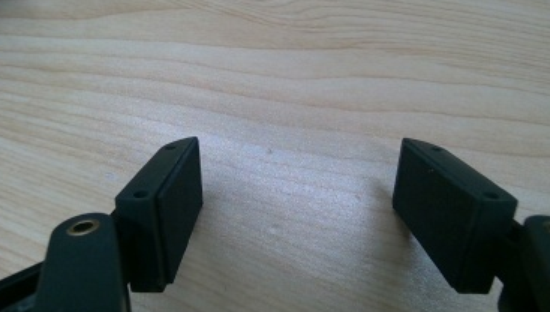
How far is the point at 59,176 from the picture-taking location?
0.110 meters

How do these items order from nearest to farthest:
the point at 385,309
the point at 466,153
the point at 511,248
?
the point at 511,248, the point at 385,309, the point at 466,153

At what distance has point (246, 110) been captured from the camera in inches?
4.84

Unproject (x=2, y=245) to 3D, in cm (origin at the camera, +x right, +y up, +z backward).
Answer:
(-8.4, -2.8, -10.0)

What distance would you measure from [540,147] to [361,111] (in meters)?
0.064

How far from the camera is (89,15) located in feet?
0.481

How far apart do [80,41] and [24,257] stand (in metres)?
0.091

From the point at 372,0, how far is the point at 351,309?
13.3 centimetres

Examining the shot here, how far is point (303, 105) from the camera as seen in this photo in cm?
12.4

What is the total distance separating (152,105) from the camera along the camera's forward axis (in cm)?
12.4

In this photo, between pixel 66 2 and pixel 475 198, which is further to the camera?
pixel 66 2

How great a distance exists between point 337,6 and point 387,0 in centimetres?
2.4

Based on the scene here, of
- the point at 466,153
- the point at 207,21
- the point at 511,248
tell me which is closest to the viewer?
the point at 511,248

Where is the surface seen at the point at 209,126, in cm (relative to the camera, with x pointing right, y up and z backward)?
(-2.4, 1.1, -12.0)

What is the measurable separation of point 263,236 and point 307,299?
0.022 metres

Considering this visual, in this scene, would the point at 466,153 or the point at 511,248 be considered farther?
the point at 466,153

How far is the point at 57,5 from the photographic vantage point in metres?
0.150

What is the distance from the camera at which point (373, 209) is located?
106 mm

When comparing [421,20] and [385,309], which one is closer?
[385,309]

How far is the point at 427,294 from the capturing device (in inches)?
3.73

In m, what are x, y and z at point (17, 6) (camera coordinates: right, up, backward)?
(-0.121, 0.070, -0.149)

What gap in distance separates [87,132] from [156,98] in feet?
0.090

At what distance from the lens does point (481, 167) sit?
11.3 centimetres
